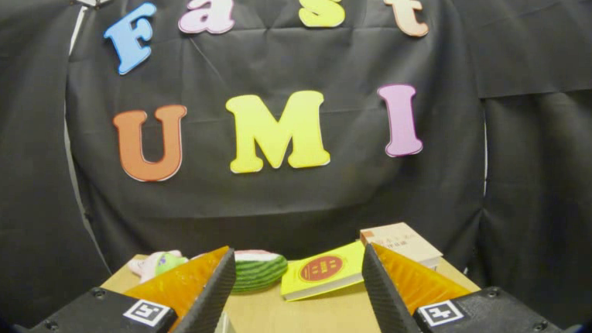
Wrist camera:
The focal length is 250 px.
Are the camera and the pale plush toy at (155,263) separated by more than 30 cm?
Yes
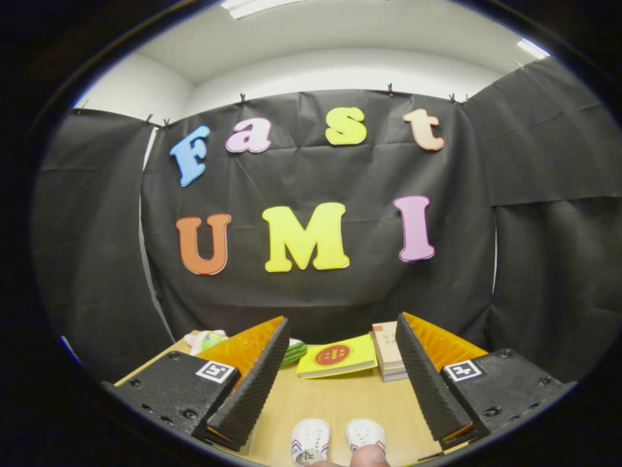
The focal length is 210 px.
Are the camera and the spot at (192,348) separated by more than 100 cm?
No
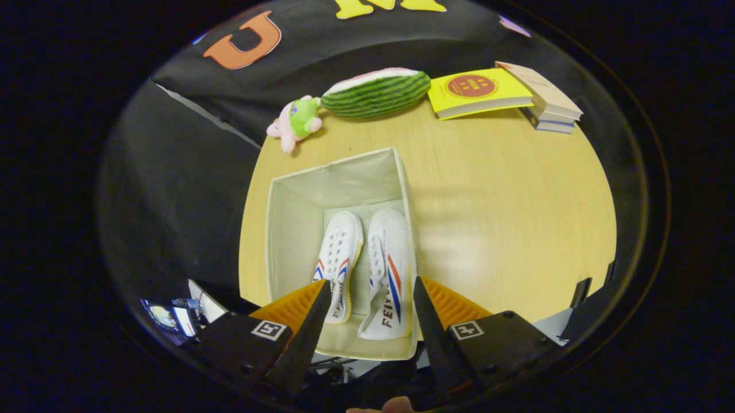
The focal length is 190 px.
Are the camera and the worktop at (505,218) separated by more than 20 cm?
Yes
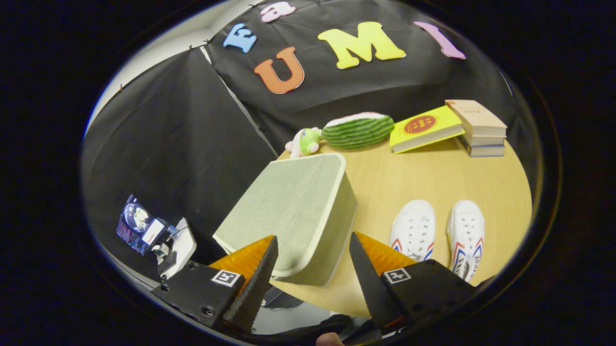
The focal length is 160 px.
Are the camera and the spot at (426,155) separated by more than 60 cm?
No
